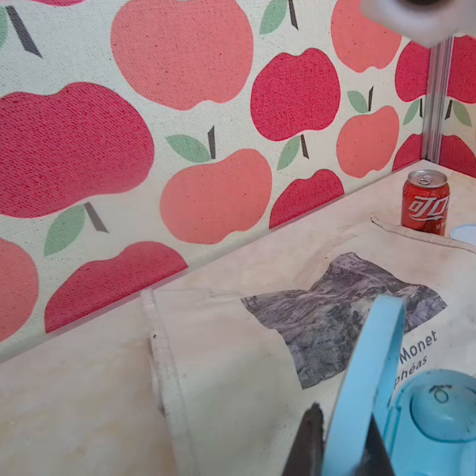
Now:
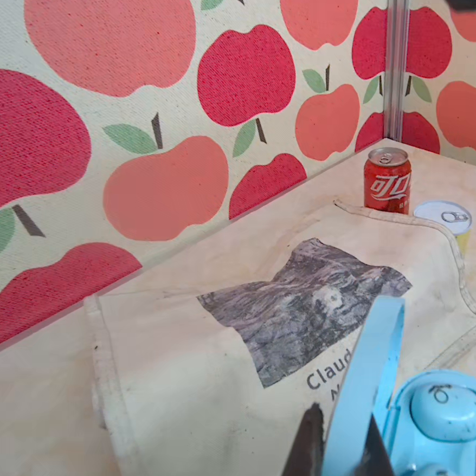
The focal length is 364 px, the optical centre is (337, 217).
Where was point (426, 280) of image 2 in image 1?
[461, 301]
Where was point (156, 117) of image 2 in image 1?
[212, 130]
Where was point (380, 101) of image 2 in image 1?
[420, 123]
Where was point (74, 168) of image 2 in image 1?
[138, 172]
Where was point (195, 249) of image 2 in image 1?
[238, 254]
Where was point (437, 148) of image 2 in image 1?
[475, 173]
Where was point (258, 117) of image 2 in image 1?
[303, 134]
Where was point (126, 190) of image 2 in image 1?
[180, 194]
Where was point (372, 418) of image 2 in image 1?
on the gripper
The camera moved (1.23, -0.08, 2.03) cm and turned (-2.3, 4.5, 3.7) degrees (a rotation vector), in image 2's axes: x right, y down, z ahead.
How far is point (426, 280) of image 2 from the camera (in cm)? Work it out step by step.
Same point in image 1: (461, 301)
Lens distortion: small, but non-square pixels can throw off triangulation
Depth by eye ≈ 36.9 cm
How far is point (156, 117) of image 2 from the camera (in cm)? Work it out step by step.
Same point in image 1: (212, 130)
Lens distortion: small, but non-square pixels can throw off triangulation
Depth by eye ≈ 49.9 cm
